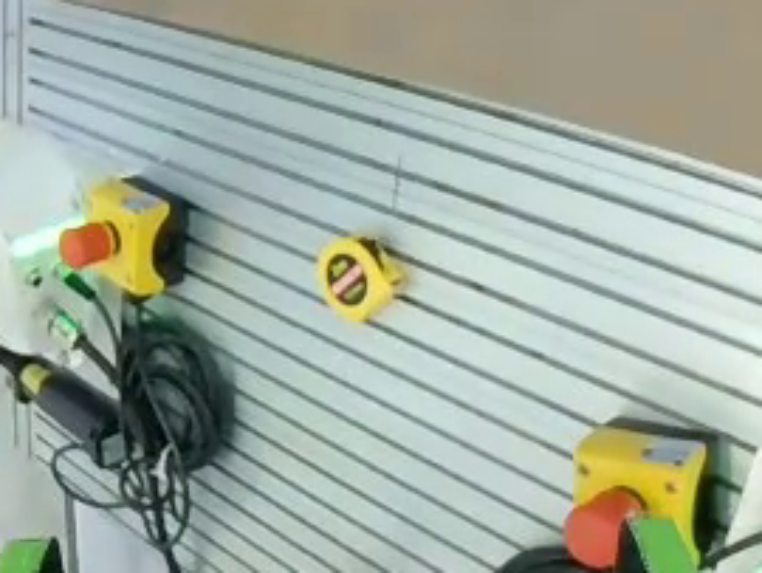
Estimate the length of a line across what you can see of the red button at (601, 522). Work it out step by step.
True span: about 4.7 cm
Edge pixels: (581, 560), (620, 488)
Span in pixels = sqrt((620 - 581)^2 + (560 - 488)^2) = 82 px
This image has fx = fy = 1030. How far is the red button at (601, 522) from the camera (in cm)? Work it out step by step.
Depth = focal length * true span / span in pixels = 1030 * 4.7 / 82 = 59.0 cm
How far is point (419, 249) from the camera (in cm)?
71.7
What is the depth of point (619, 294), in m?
0.617
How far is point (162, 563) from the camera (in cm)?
102.6
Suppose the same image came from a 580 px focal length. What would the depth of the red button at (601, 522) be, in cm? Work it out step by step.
Depth = focal length * true span / span in pixels = 580 * 4.7 / 82 = 33.2 cm
